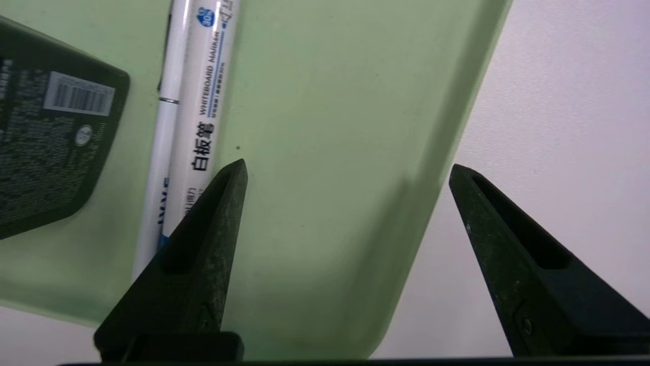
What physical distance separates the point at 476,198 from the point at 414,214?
0.137 feet

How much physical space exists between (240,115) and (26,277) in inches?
4.51

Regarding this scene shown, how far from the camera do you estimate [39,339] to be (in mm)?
144

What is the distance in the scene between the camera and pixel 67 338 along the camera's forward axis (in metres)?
0.14

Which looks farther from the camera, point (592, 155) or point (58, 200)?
point (592, 155)

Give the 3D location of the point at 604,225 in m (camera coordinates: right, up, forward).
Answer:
(0.138, -0.020, 0.159)

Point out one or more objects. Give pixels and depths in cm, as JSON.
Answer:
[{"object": "dark green bottle", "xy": [50, 132], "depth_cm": 9.7}, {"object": "white marker", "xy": [203, 101], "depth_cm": 12.7}]

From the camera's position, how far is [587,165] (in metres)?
0.15

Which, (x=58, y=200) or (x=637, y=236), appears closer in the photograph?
(x=58, y=200)

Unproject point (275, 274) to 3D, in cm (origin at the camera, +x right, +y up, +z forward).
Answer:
(-2.2, -4.0, 14.7)

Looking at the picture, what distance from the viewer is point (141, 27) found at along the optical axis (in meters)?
0.13

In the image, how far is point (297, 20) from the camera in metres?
0.13

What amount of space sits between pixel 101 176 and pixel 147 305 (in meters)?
0.10

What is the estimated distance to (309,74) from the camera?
13.7cm

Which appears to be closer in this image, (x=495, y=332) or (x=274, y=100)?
(x=274, y=100)

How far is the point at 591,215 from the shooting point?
15.8 centimetres

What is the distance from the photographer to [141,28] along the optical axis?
12.9 cm

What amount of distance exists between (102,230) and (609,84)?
0.24 metres
